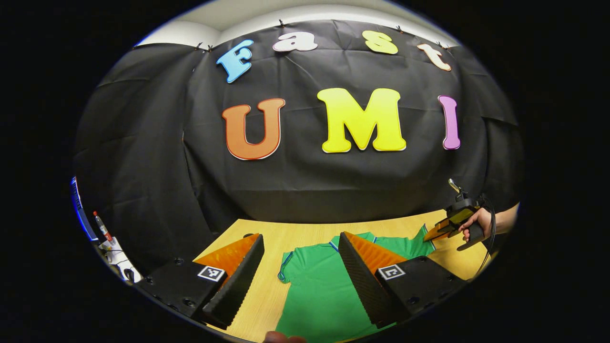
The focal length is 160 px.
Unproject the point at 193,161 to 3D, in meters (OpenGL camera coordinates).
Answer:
(-0.531, 0.070, -0.594)

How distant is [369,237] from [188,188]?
32.81 inches

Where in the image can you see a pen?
(101, 227)

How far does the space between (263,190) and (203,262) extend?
559mm

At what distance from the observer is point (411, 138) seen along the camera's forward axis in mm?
474

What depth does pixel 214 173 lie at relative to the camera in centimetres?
61.4

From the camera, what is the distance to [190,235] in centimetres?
58.2

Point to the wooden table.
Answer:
[295,233]

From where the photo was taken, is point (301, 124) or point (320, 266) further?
point (301, 124)

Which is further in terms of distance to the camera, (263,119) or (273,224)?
(273,224)

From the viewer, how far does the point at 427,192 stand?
527 millimetres

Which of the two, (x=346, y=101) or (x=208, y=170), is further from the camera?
(x=208, y=170)

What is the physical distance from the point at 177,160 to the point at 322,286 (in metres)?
0.804

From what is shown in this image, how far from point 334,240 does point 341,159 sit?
332 millimetres

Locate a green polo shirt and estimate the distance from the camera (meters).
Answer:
[314,286], 0.286 meters

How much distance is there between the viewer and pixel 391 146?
0.505 m

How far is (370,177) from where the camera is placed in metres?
0.545

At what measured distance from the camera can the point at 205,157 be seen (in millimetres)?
589

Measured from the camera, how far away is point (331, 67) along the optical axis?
1.582 feet

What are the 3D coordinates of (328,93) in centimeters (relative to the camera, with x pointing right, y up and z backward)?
(9.3, 35.1, -50.3)
